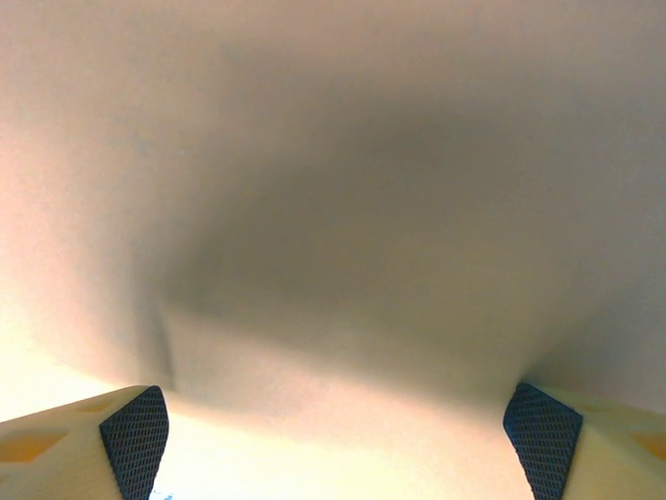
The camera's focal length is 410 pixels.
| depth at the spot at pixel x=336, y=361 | 95 mm. |
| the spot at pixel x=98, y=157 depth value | 86 mm. |
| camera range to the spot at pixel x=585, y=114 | 74 mm. |
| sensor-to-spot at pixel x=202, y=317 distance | 95 mm. |
